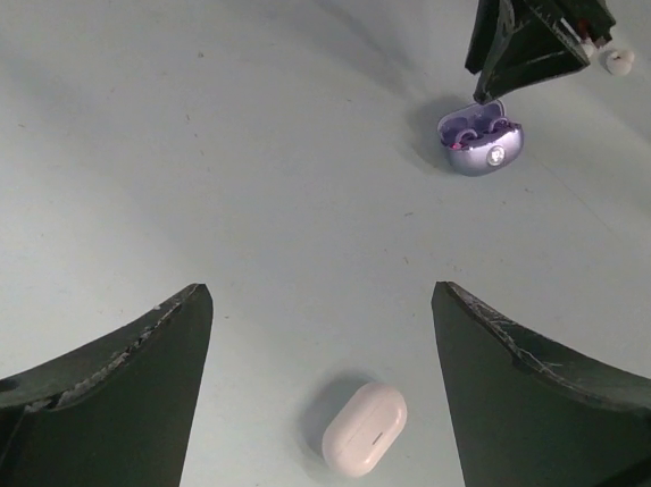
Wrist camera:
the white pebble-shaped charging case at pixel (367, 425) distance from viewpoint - 12.6 inches
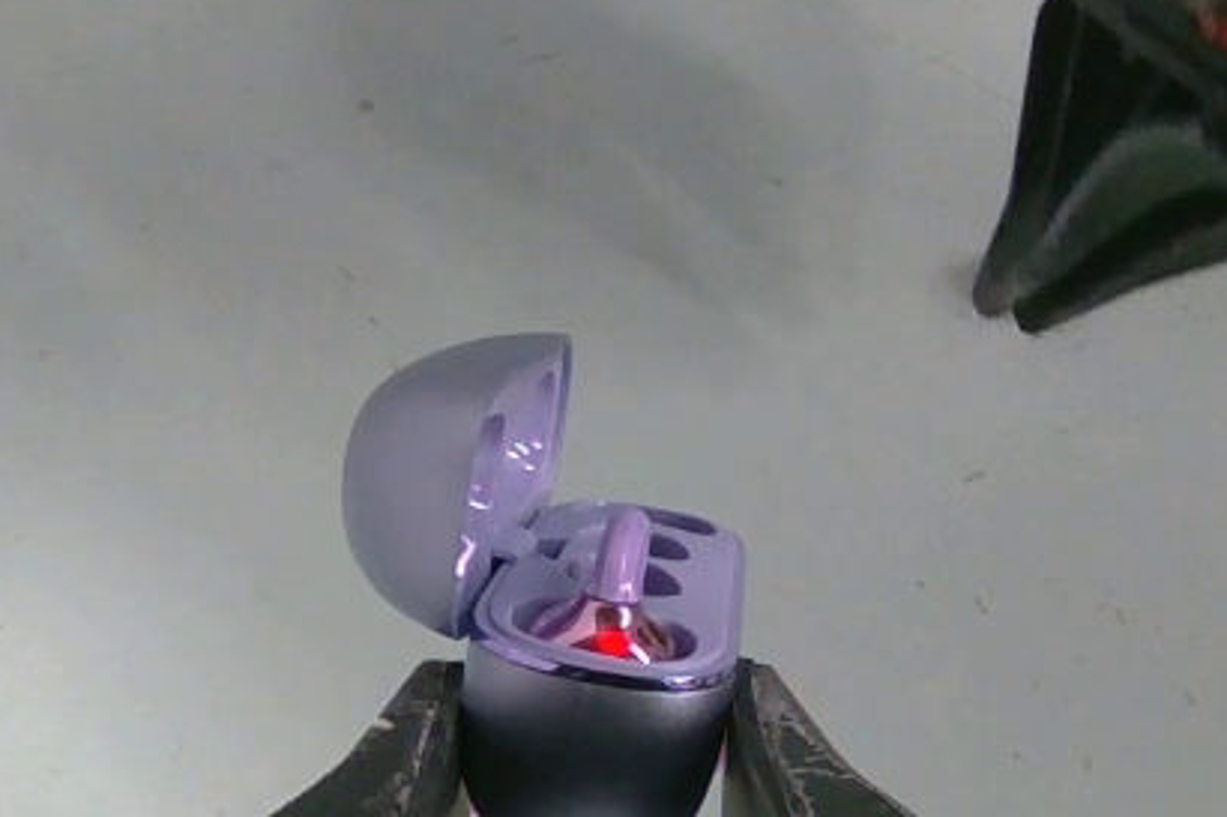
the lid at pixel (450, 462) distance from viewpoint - 5.0 inches
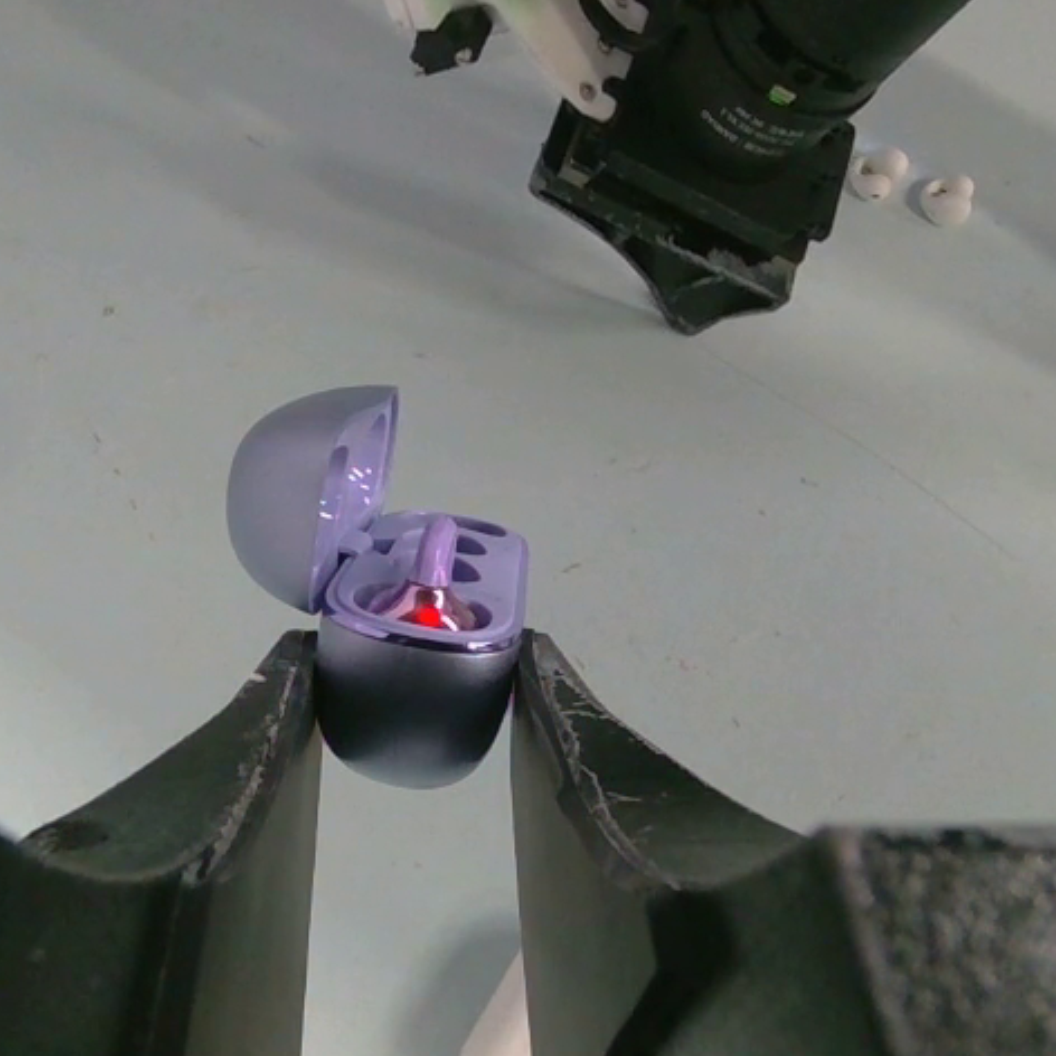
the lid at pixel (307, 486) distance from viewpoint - 5.0 inches
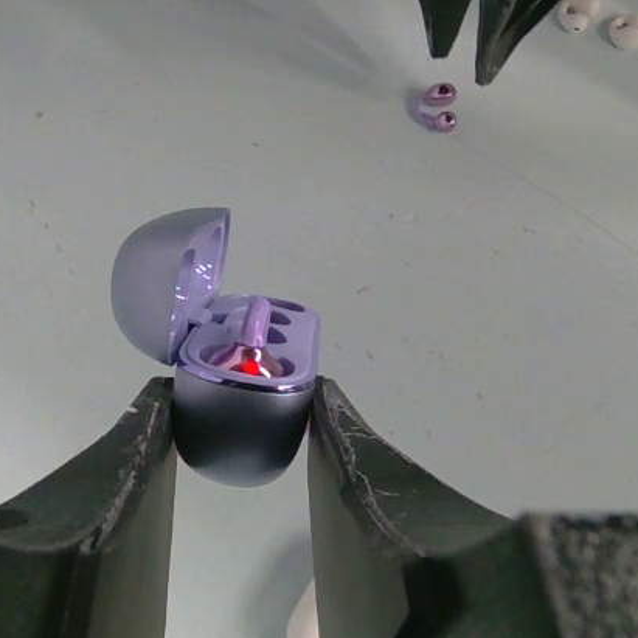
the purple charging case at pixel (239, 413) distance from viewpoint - 4.7 inches
